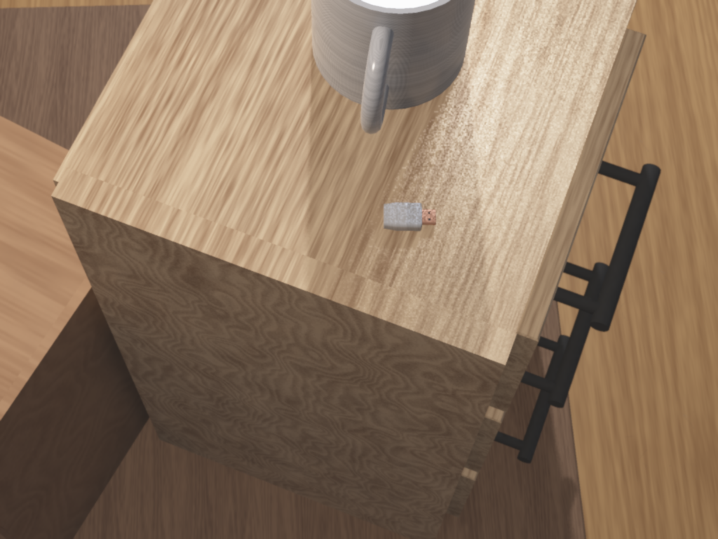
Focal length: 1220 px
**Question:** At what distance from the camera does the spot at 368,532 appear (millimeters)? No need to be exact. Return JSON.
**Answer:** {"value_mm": 969}

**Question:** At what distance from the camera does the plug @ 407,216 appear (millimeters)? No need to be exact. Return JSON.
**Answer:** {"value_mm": 595}

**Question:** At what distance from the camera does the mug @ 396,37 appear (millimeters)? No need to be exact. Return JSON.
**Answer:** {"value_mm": 569}

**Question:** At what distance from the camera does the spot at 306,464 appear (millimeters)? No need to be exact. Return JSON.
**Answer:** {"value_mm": 882}

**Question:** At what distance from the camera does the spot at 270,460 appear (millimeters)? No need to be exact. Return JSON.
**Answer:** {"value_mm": 913}

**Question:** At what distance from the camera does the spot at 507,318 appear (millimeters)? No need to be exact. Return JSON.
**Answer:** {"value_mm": 582}

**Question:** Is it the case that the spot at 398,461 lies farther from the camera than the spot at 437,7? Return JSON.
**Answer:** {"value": true}

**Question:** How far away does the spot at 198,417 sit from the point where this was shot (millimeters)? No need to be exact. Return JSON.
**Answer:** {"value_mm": 883}

